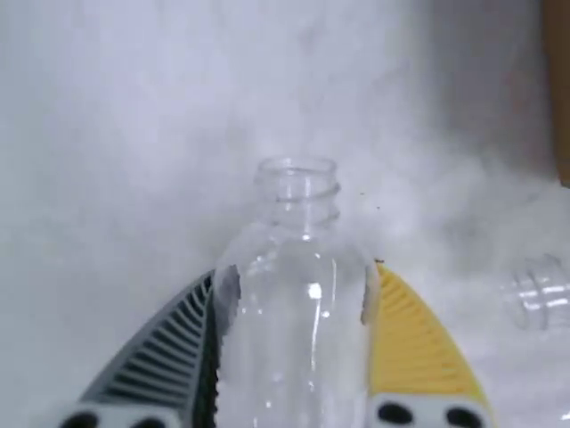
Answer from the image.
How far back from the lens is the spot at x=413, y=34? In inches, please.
5
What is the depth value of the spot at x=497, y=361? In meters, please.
0.13
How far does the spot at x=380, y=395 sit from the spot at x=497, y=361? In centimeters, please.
6
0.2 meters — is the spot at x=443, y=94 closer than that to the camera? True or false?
True
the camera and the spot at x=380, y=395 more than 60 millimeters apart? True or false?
True
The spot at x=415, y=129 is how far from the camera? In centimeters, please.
12
